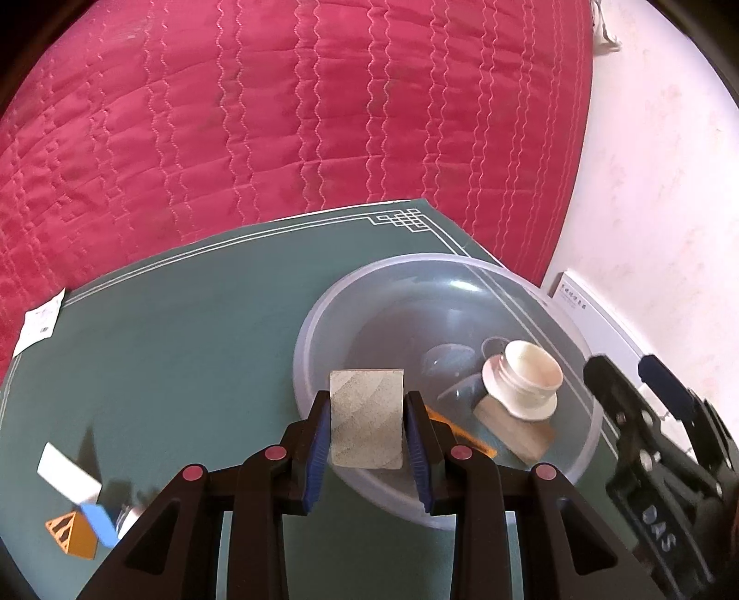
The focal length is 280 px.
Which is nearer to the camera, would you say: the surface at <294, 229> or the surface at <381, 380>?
The surface at <381, 380>

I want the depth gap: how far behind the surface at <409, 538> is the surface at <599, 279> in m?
0.473m

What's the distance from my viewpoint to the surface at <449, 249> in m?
0.330m

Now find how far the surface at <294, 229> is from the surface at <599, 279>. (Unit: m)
0.777m

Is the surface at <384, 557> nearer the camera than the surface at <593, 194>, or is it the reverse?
The surface at <384, 557>

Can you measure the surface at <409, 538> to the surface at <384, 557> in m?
0.018m

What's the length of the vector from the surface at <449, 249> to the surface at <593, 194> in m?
0.581m

